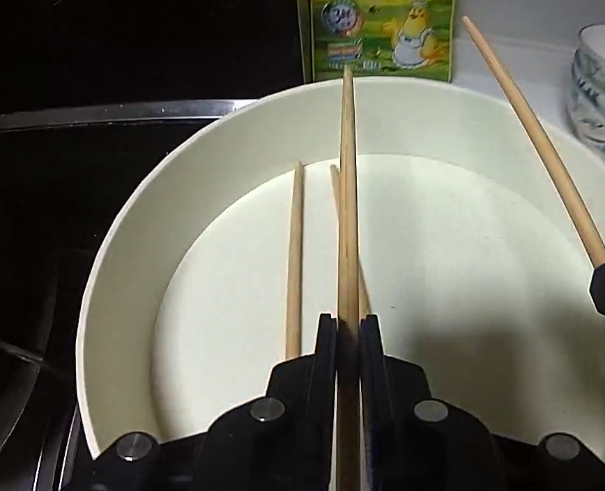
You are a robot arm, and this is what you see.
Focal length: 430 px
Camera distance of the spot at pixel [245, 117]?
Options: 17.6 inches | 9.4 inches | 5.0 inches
9.4 inches

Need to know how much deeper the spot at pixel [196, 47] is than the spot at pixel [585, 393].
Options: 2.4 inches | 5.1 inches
5.1 inches

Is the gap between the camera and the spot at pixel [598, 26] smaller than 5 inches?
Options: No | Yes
No

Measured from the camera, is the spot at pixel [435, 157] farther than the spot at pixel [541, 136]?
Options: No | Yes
Yes

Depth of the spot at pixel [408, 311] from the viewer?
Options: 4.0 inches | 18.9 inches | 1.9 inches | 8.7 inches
8.7 inches

